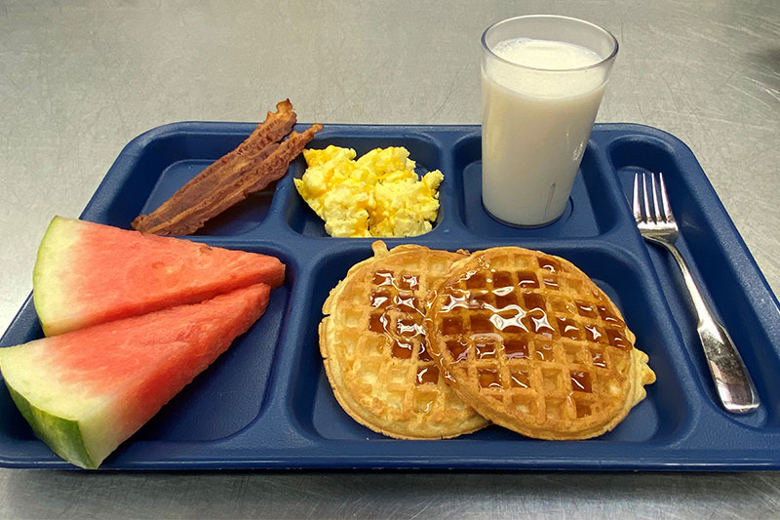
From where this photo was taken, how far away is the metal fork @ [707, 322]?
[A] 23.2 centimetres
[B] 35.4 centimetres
[B]
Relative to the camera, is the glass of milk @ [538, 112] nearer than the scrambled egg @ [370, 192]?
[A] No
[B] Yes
[B]
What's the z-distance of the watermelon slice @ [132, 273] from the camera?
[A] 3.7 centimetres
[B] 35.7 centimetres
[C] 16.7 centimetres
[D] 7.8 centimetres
[B]
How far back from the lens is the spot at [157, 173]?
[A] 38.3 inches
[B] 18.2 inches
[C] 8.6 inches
[B]
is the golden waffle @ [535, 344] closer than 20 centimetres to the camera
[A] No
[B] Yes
[A]
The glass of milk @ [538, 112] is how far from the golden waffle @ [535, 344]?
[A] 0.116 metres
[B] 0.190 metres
[A]
